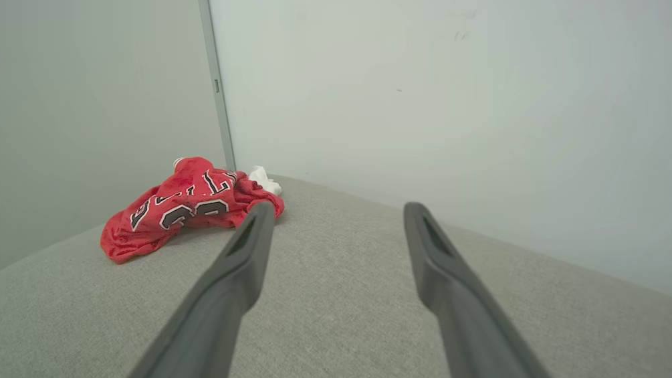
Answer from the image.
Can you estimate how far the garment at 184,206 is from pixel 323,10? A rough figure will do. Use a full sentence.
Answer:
The distance of pixel 323,10 from the garment at 184,206 is about 51 cm.
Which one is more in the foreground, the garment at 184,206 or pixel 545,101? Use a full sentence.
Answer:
From the camera's viewpoint, the closer of the garment at 184,206 and pixel 545,101 is the garment at 184,206.
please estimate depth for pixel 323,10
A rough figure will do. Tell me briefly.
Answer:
Along the camera's viewing axis, pixel 323,10 is 68 cm out.
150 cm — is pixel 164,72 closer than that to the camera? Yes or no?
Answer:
Yes.
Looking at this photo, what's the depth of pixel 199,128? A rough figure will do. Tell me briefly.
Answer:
Along the camera's viewing axis, pixel 199,128 is 96 cm out.
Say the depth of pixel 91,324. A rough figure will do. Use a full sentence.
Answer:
From where the picture was taken, pixel 91,324 is about 30 cm away.
